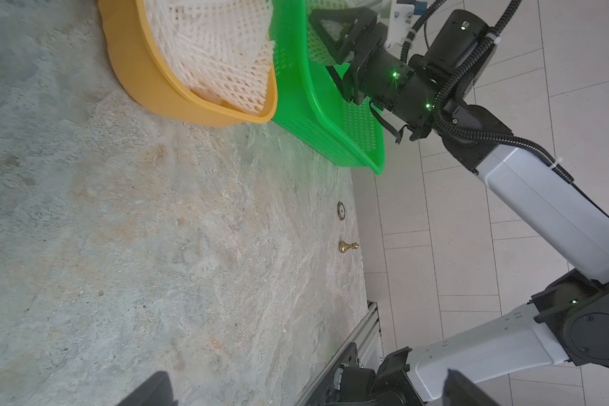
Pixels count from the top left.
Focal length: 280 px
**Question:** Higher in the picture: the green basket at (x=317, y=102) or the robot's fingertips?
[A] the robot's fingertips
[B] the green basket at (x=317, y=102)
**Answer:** B

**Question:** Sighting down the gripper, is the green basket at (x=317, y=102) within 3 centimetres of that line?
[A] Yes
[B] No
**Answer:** B

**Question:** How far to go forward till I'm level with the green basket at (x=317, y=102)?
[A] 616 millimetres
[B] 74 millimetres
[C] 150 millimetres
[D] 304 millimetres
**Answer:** D

